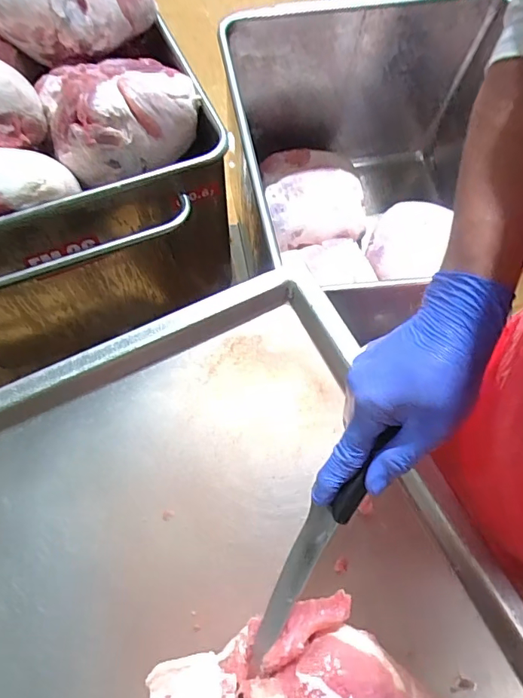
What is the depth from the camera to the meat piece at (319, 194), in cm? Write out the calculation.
Edge pixels: (305, 149), (319, 244)
Physical span across the view ≈ 26.6 cm
Span in pixels = √((319 - 305)² + (244 - 149)²) = 96 px
Focal length ≈ 460 px
Depth = focal length × physical span / span in pixels = 460 × 26.6 / 96 = 127.5 cm
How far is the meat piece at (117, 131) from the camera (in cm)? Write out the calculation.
Edge pixels: (41, 100), (199, 100)
Physical span across the view ≈ 29.9 cm
Span in pixels = 199 - 41 = 158 px
Depth = focal length × physical span / span in pixels = 460 × 29.9 / 158 = 87.1 cm
